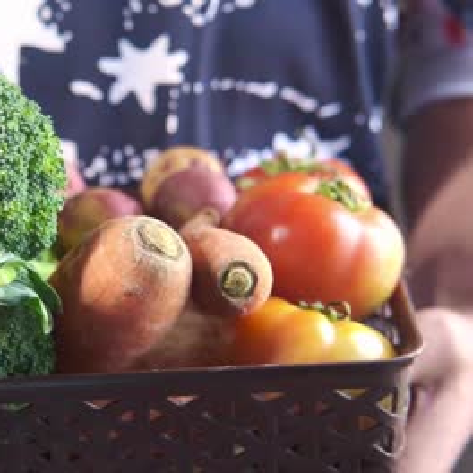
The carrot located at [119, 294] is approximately 5.3 centimetres in width.
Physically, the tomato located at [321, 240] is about 8.5 centimetres in length.
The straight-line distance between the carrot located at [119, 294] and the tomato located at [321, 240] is 13.6 centimetres.
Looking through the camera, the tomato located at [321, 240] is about 75.0 centimetres away.
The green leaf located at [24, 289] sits 64.0 centimetres from the camera.
